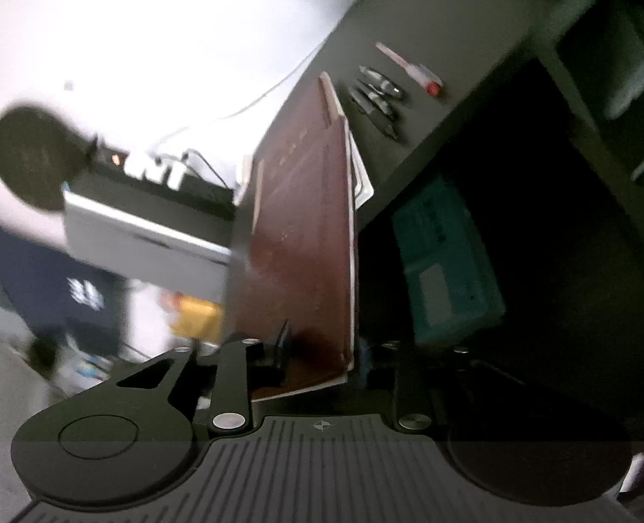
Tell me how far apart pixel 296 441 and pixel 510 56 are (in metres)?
0.215

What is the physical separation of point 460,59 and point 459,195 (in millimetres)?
158

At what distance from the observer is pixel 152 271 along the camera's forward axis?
2.337ft

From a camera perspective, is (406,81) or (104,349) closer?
(406,81)

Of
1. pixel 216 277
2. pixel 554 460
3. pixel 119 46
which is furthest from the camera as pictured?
pixel 216 277

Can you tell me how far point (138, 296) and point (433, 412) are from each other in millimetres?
1418

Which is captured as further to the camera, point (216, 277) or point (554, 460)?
point (216, 277)

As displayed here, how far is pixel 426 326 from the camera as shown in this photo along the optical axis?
28.3 cm

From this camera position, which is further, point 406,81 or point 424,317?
point 424,317

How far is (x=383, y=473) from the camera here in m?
0.044

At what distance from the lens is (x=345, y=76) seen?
1.141 ft

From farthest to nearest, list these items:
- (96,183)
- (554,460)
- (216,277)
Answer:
(216,277) → (96,183) → (554,460)

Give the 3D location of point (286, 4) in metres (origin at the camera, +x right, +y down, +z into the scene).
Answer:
(-0.067, -0.473, 0.436)

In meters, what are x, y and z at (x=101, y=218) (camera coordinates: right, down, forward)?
(-0.485, -0.094, 0.566)

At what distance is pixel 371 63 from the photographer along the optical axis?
0.291 meters

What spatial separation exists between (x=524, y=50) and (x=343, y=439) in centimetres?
21.6

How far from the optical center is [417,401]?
6.5 cm

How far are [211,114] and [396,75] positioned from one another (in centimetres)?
51.4

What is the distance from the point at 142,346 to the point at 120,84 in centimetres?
159.8

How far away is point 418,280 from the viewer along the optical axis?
30.8 cm

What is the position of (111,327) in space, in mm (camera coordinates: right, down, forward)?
(-1038, 326, 1283)

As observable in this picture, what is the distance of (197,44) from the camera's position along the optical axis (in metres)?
0.480

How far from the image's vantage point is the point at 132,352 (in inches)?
68.79
